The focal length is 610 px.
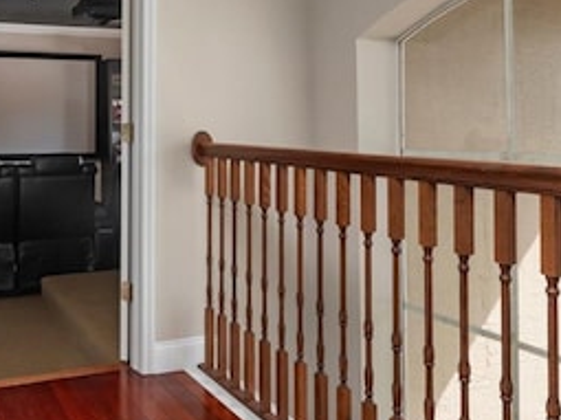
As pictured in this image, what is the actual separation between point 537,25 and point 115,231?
3.93 metres

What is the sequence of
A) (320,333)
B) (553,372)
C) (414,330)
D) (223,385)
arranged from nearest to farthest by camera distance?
(553,372) < (320,333) < (223,385) < (414,330)

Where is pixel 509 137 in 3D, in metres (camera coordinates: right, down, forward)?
(0.85, -0.31, 2.74)

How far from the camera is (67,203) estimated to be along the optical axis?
5.00 meters

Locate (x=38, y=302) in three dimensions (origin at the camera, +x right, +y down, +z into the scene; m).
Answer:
(-1.78, 0.70, 4.39)

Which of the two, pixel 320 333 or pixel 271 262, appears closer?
pixel 320 333

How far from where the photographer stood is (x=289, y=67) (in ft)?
10.3

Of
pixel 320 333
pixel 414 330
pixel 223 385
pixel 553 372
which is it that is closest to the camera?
pixel 553 372

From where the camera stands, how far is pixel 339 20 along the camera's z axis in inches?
119

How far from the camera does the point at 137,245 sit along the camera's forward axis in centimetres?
277

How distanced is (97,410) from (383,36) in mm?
2073

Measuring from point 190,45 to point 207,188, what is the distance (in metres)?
0.67

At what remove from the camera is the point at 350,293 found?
3.23m

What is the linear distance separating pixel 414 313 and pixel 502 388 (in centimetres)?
158

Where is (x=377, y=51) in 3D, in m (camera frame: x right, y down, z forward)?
(0.43, -0.76, 3.05)

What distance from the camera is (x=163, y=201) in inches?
110

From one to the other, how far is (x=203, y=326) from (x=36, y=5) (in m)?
3.98

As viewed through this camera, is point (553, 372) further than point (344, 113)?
No

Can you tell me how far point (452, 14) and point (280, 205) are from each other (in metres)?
1.28

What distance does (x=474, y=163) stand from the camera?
1.57m

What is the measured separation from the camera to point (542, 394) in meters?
2.84

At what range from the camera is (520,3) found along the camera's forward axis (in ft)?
8.73
